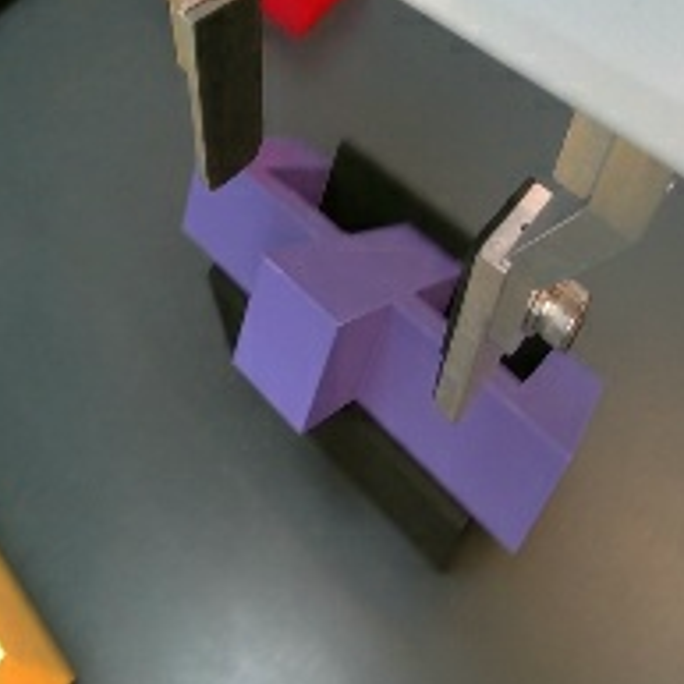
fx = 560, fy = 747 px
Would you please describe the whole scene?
A gripper with two metal fingers is positioned at a purple, blocky object above a dark gray surface. Part of a red object shows at the top edge, and part of an orange-yellow object shows in the lower left corner. A pale, light-coloured part fills the upper right corner.
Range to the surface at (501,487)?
0.173 meters
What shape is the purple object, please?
A long bar with a block crossing its middle
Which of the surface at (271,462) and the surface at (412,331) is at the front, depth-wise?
the surface at (412,331)
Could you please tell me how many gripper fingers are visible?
There are two gripper fingers visible.
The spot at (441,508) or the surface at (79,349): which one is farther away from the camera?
the surface at (79,349)
